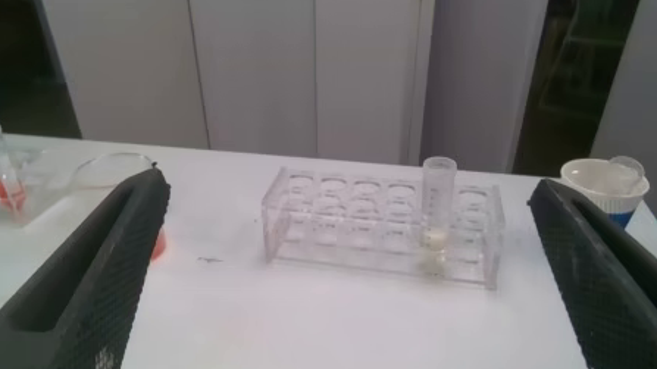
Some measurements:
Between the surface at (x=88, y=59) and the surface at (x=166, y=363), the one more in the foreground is the surface at (x=166, y=363).
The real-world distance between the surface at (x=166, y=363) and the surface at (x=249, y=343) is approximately 72 mm.
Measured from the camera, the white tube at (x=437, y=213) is 459 mm away.
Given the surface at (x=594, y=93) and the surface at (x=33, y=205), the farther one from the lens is the surface at (x=594, y=93).
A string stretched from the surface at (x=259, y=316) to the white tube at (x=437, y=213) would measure 195 mm.
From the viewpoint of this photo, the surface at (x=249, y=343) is 413 mm away.
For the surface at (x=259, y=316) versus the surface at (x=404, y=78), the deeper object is the surface at (x=404, y=78).
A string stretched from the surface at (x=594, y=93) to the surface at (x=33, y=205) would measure 2850 mm.
